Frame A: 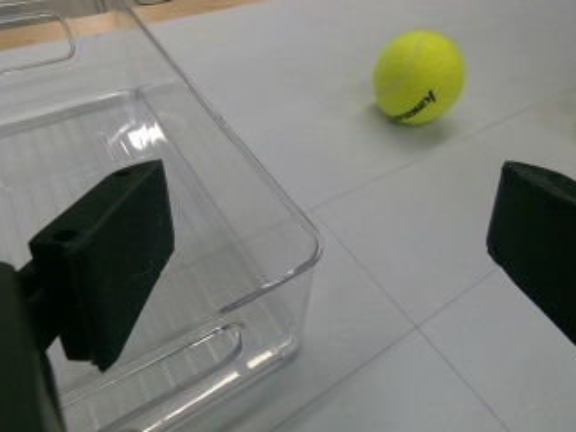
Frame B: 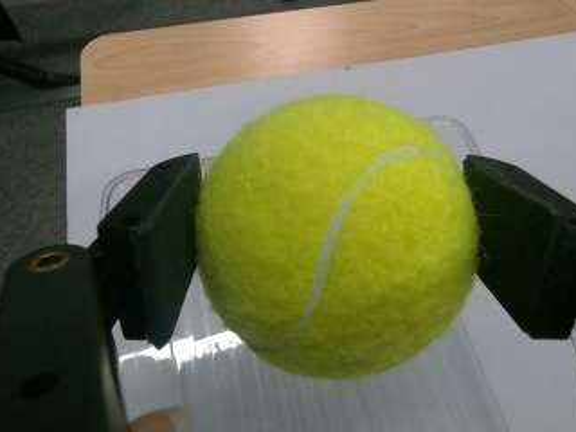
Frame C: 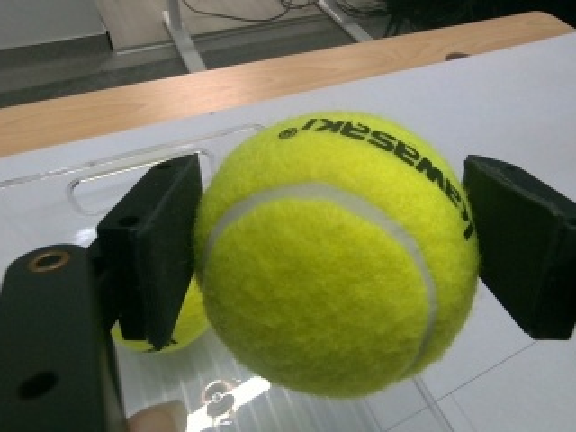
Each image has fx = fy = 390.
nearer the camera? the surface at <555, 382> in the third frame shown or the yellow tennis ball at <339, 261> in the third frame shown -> the yellow tennis ball at <339, 261> in the third frame shown
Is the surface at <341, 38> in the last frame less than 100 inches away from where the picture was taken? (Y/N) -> Y
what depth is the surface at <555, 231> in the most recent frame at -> 2.8 inches
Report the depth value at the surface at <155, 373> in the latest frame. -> 8.9 inches
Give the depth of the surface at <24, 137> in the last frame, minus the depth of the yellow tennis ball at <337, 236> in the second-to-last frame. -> 11.7 inches
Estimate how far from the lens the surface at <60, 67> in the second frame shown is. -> 47.8 inches
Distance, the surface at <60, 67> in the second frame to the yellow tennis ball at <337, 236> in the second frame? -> 55.5 inches
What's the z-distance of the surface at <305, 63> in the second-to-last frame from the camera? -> 13.0 inches
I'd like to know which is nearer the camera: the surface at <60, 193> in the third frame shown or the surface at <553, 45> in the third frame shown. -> the surface at <60, 193> in the third frame shown
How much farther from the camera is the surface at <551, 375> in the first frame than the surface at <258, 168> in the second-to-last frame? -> 3.6 inches
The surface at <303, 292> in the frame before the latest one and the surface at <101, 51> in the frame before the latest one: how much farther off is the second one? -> 9.9 inches
